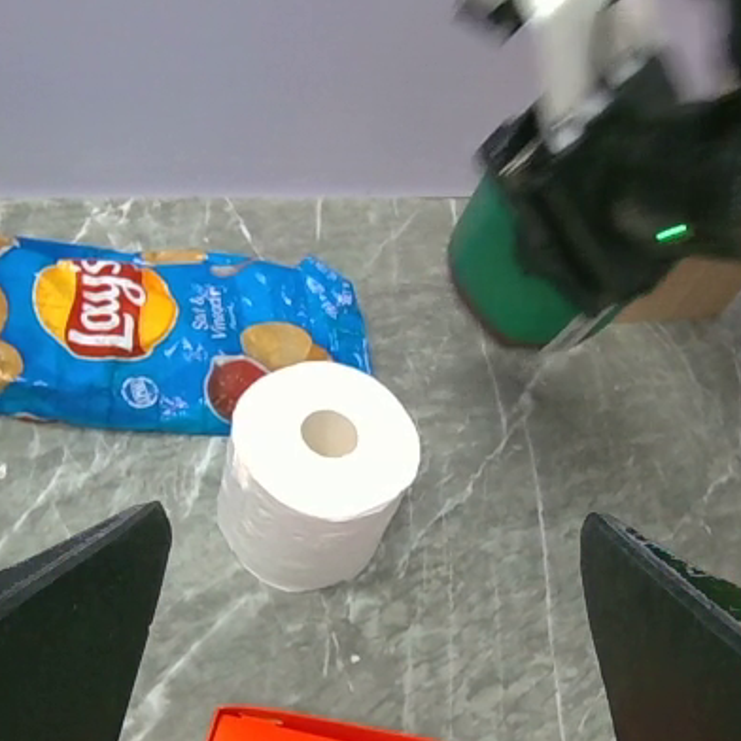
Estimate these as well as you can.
Query: The chip bag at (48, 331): left or right of the hand? Tell me briefly.
Result: Left!
Query: How far does the TCP still need to travel forward to reach the level of the chip bag in mm? Tell me briefly.
Result: Around 286 mm to go.
Query: Camera view: the bare white roll left or right of the gripper? Tell me briefly.
Result: It's left for the bare white roll.
